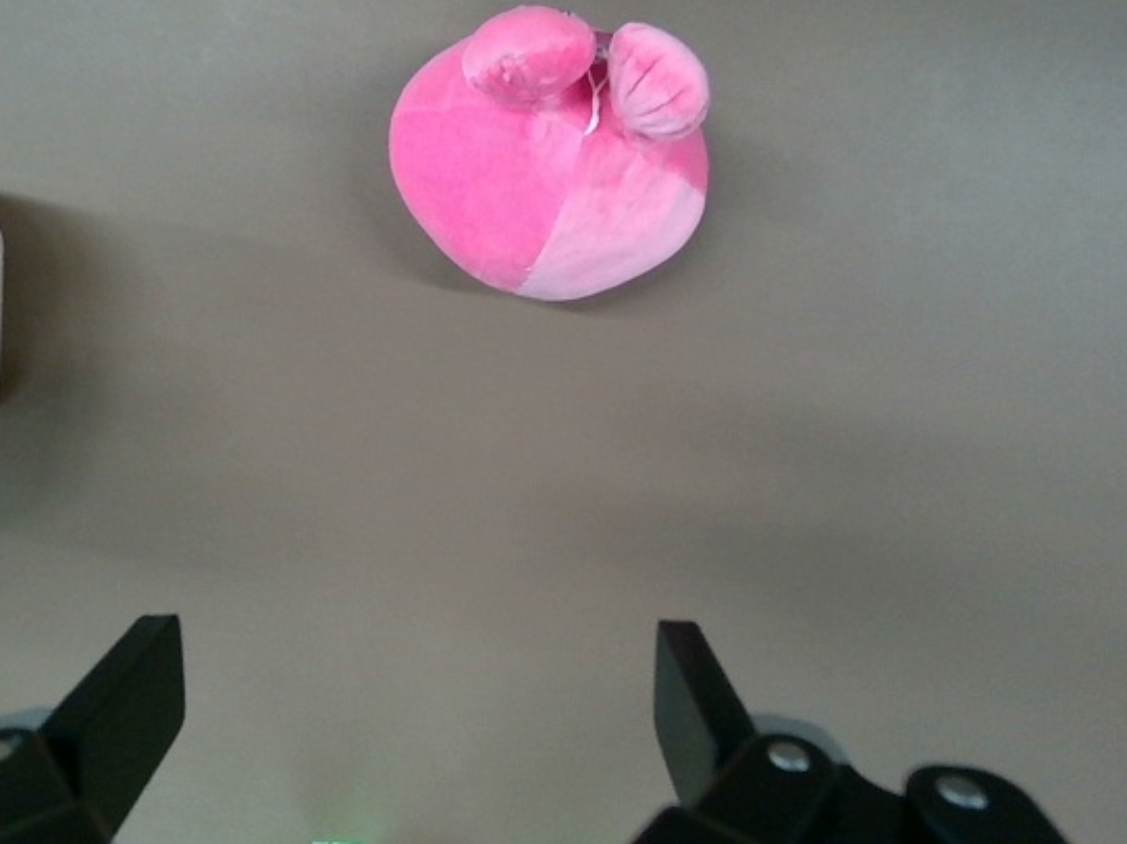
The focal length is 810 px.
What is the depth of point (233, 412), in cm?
58.2
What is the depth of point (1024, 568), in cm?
57.4
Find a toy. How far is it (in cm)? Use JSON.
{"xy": [547, 152], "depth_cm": 39.6}
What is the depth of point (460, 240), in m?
0.452
